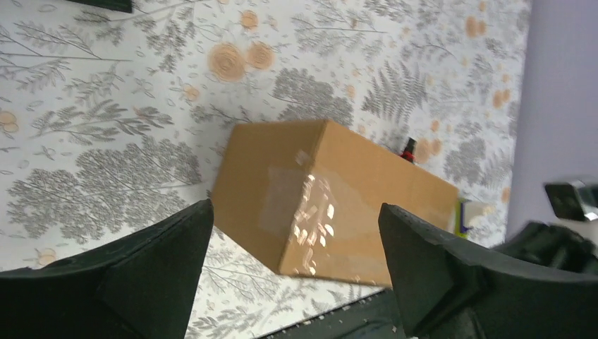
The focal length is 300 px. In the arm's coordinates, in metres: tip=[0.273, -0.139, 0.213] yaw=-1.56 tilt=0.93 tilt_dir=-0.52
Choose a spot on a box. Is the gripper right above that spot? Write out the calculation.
Box: at (308, 179)
Where the gripper would land: (188, 172)
Error right in the image ~ 0.040 m
Error up in the image ~ 0.008 m (measured parallel to the ground, though from here the point appears below the landing spot)
Image right, in the arm's axes = (cos(yaw), sin(yaw)) = (cos(-1.56), sin(-1.56)) = (0.011, -1.000)
Image up, in the arm's axes = (-sin(yaw), cos(yaw)) = (1.000, 0.011)
Move = error right * image right + error up * image up = 0.040 * (0.011, -1.000) + 0.008 * (1.000, 0.011) = (0.008, -0.040) m
Goal = tip + move = (0.273, -0.139) + (0.008, -0.040) = (0.281, -0.179) m
Distance to move = sqrt(0.008**2 + (-0.040)**2) = 0.041 m
Lined up (within 0.02 m)? 0.041 >= 0.02, so no
